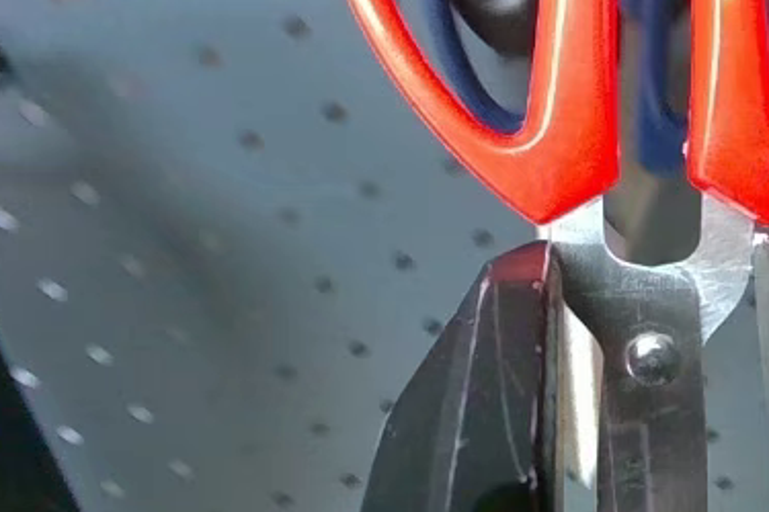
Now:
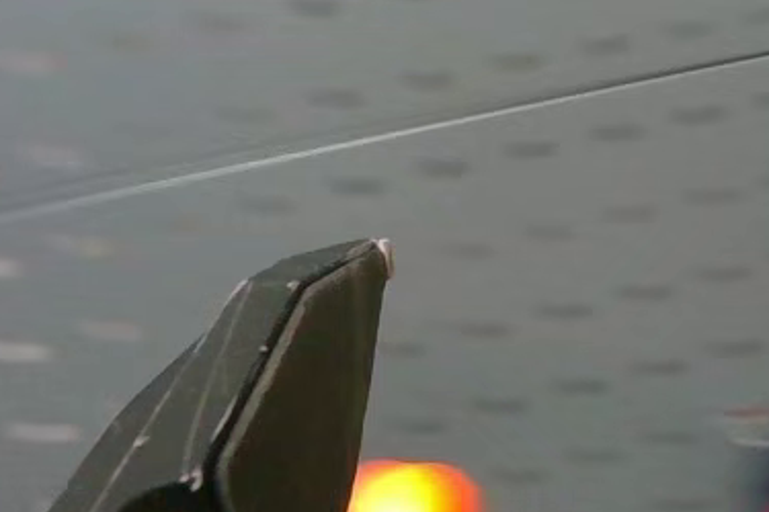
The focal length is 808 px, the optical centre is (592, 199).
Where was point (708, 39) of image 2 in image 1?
out of view
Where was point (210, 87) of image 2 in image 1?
out of view
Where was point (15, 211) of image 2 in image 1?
out of view
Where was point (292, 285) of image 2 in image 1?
on the gripper
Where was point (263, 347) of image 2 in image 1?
on the gripper
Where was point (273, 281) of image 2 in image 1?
on the gripper
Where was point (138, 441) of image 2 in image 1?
on the gripper
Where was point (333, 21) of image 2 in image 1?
out of view
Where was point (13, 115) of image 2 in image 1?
out of view
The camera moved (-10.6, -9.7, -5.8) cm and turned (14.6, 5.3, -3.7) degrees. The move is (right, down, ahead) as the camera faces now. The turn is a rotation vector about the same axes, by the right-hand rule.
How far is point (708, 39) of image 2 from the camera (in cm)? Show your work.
Same point in image 1: out of view, so can't triangulate
Depth by eye ≈ 23.0 cm
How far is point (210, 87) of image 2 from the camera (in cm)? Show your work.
Same point in image 1: out of view, so can't triangulate
Depth by eye ≈ 21.8 cm
